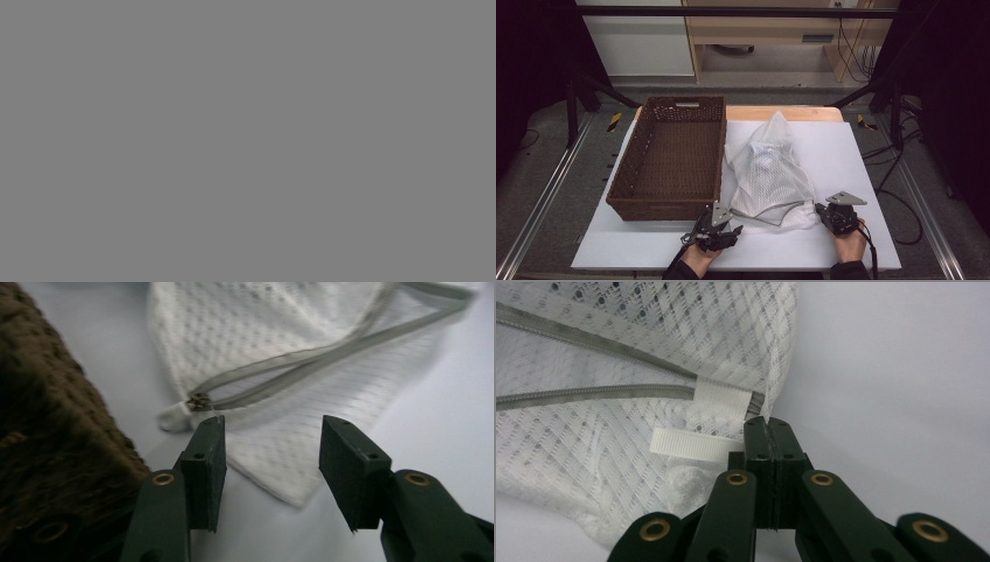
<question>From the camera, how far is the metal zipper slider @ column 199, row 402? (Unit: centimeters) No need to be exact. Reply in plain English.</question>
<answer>About 11 cm from the camera.</answer>
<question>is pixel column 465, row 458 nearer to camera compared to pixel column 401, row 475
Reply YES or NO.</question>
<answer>NO</answer>
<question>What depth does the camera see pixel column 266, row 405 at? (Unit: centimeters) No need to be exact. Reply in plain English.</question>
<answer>That's 12 cm.</answer>
